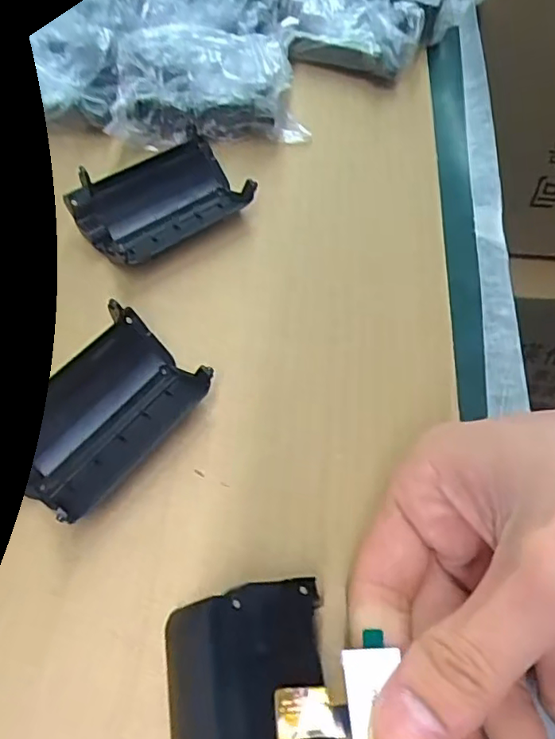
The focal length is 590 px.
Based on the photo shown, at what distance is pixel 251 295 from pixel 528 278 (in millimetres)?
352

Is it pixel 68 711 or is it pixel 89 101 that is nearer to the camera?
pixel 68 711

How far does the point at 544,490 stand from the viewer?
14.7 centimetres

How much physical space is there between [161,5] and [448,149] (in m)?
0.170

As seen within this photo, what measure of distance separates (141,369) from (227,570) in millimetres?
81

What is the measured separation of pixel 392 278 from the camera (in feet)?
0.878

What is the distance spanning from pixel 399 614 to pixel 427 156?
0.777 ft

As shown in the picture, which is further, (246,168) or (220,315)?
(246,168)

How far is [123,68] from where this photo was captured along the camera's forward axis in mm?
300

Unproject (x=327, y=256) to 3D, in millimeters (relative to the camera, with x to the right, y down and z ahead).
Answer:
(23, -52, 271)

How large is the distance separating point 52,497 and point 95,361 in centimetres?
5.0

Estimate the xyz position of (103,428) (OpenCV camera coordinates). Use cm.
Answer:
(-6.3, 2.2, 21.7)

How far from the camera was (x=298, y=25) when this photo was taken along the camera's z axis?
0.330 m

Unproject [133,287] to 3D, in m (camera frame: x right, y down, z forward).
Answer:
(-0.061, -0.035, 0.251)

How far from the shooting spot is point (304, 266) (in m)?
0.268

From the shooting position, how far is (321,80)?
13.19 inches

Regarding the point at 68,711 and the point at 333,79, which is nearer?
the point at 68,711

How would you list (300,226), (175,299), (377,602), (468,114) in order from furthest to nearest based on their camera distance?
(468,114)
(300,226)
(175,299)
(377,602)

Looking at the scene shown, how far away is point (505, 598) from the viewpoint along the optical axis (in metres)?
0.138

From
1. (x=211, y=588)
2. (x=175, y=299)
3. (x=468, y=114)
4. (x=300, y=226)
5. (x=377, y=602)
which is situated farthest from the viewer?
(x=468, y=114)

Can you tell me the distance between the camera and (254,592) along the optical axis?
0.173 metres

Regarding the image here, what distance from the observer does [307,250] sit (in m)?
0.273

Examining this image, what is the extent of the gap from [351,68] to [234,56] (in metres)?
0.076
